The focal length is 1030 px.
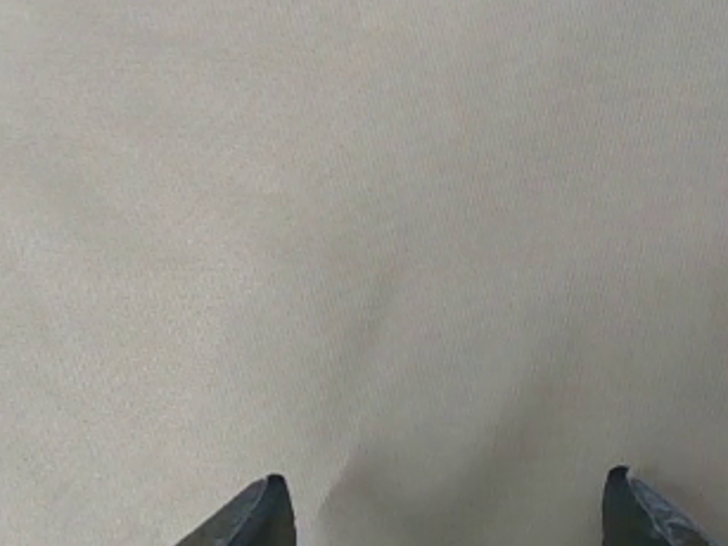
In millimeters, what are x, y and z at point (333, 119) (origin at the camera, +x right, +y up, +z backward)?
(-4, 24, -172)

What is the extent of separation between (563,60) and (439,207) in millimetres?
30

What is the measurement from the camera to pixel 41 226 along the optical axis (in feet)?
0.612

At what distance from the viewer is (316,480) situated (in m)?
0.164

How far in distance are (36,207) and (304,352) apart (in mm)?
57

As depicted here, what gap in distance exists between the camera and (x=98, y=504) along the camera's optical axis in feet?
0.576

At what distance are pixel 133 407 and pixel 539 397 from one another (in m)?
0.069

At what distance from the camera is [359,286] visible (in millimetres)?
166

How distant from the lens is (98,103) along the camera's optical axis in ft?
0.611

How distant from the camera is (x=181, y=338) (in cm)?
17.5

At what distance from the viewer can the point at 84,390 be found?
18.0 centimetres

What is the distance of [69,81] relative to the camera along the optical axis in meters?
0.189

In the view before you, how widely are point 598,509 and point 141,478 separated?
0.077m

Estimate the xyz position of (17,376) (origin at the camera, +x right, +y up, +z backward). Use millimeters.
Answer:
(-60, -19, -184)

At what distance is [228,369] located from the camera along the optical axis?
172mm

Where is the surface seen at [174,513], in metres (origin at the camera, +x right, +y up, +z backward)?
(-0.031, -0.040, -0.171)

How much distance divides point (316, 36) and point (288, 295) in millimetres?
43

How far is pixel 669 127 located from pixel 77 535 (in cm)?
11.8
